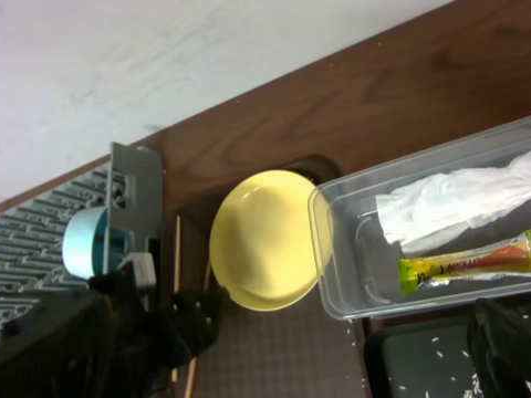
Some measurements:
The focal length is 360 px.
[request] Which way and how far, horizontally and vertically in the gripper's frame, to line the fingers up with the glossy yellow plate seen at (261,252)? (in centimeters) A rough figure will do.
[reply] It's 4 centimeters to the left and 20 centimeters down.
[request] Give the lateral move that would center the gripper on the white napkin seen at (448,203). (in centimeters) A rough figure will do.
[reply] Approximately 17 centimeters to the right.
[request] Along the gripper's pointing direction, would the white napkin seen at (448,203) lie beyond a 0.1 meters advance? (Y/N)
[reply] Y
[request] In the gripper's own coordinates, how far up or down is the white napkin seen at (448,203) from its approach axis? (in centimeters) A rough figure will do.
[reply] The up/down offset of the white napkin seen at (448,203) from the tool axis, in the gripper's own frame, is 9 centimeters down.
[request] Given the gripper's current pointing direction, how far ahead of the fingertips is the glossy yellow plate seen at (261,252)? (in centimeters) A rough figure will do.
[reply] Approx. 35 centimeters.
